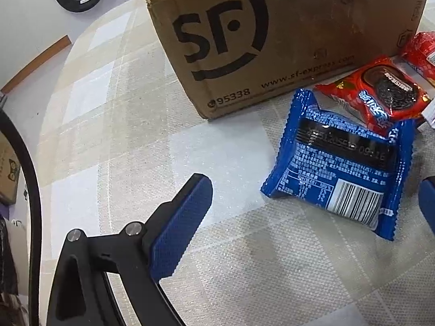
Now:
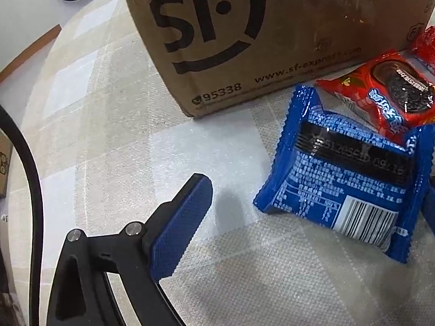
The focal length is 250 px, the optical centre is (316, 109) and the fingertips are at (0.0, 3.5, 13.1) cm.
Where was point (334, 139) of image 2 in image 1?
[326, 132]
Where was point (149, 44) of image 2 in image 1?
[172, 56]
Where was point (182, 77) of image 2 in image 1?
[199, 83]
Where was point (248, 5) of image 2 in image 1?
[254, 22]
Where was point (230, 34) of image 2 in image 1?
[240, 47]
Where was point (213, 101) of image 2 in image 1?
[225, 104]
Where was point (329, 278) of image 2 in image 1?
[326, 254]
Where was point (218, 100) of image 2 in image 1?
[230, 103]
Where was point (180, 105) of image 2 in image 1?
[197, 108]
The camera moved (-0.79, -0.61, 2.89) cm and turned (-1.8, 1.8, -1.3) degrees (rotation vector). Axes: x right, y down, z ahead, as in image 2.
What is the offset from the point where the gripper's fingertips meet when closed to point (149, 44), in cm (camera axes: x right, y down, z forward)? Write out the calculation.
Match in image 1: (172, 56)
Lens distortion: too large to triangulate
Depth by eye ~ 12.0 cm
Right of the camera ~ -9.9 cm
Down from the camera ~ -3.9 cm
Offset = (right, down, depth) - fingertips = (-9.9, -3.9, 12.0) - (0.0, 3.5, 13.1) = (-9.9, -7.4, -1.1) cm
Between the fingers? no
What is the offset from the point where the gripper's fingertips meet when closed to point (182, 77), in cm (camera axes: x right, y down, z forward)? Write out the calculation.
Match in image 1: (199, 83)
Lens distortion: too large to triangulate
Depth by eye ~ 14.9 cm
Right of the camera ~ -9.0 cm
Down from the camera ~ -2.2 cm
Offset = (right, down, depth) - fingertips = (-9.0, -2.2, 14.9) - (0.0, 3.5, 13.1) = (-9.0, -5.7, 1.8) cm
Between the fingers? no
